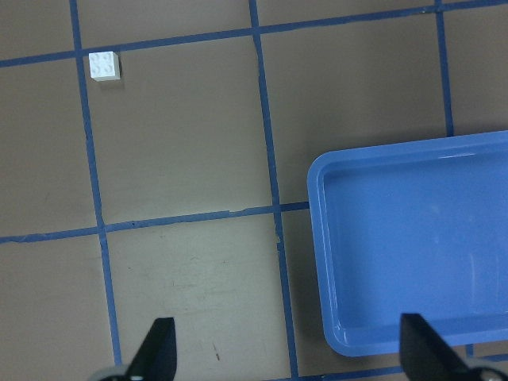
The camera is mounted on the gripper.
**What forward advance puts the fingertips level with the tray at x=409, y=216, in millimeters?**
Estimated 337 millimeters.

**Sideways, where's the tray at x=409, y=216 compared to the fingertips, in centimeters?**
Maybe 19.2 centimeters to the right.

